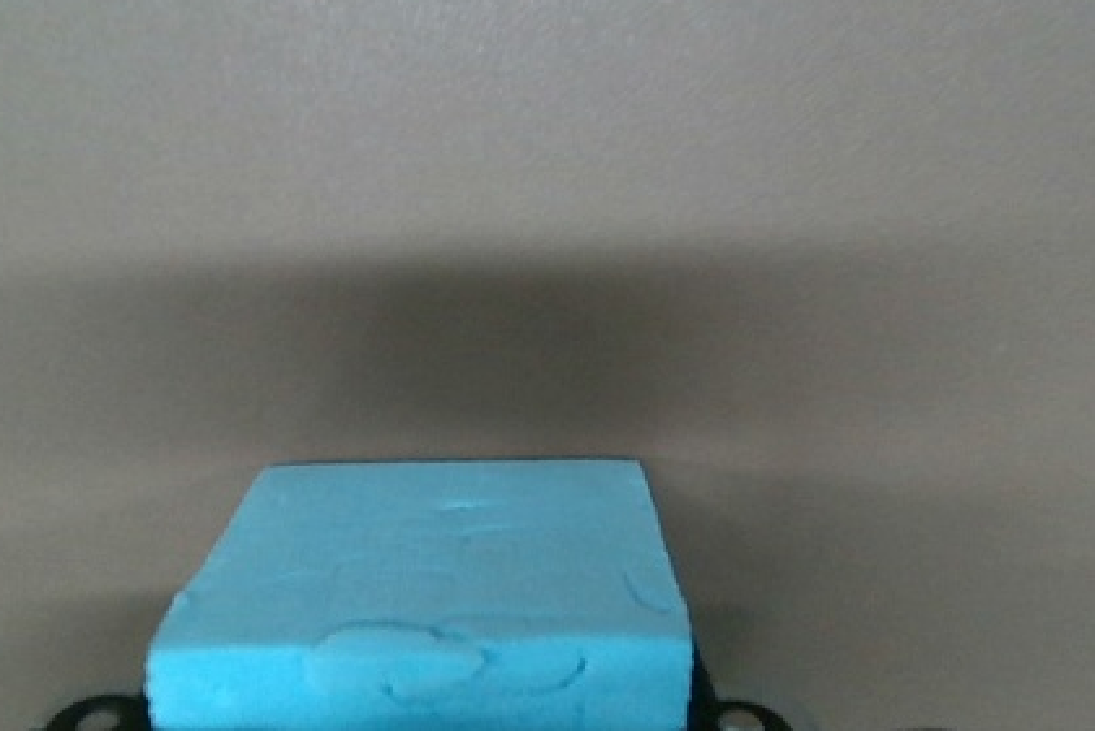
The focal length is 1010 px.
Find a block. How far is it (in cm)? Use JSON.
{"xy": [417, 659], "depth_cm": 10.5}
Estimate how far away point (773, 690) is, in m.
0.17
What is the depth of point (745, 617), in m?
0.17
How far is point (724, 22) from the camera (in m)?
0.15
